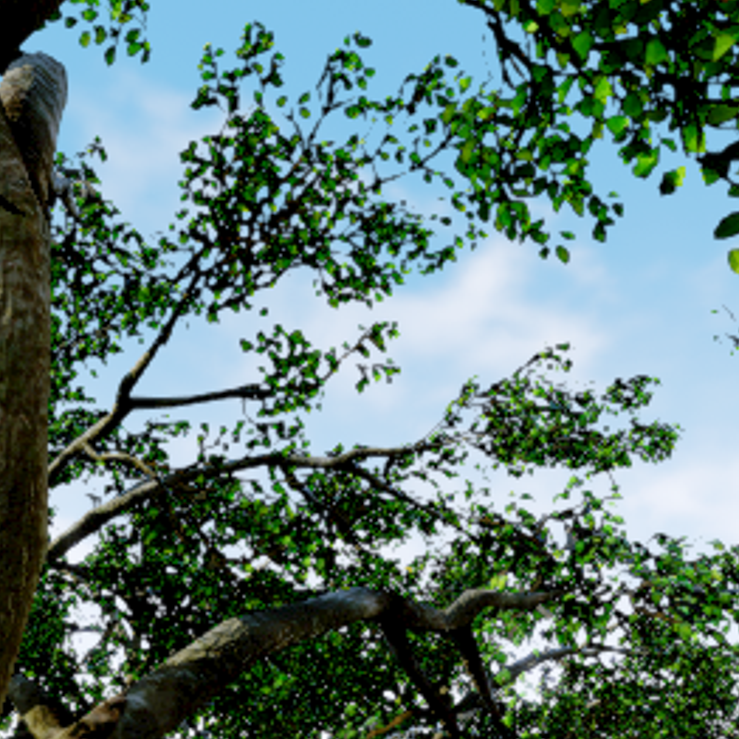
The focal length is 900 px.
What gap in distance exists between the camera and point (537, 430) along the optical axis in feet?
47.4

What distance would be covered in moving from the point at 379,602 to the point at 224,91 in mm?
6065

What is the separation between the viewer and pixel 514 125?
244 inches

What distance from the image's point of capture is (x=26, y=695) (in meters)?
3.30

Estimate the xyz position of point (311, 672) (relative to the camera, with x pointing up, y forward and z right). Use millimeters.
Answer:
(-6893, 19312, -1316)

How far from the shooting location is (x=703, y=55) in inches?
147

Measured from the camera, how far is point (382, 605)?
194 inches

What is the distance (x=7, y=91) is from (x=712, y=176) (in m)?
2.83

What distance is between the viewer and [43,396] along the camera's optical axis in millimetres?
2952

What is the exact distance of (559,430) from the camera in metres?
14.8

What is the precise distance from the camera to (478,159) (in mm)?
5833

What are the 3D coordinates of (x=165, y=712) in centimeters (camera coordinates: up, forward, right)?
(-127, 311, -76)

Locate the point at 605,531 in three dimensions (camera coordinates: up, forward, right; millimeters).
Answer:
(-1492, 7911, 2080)

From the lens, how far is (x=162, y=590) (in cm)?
1382
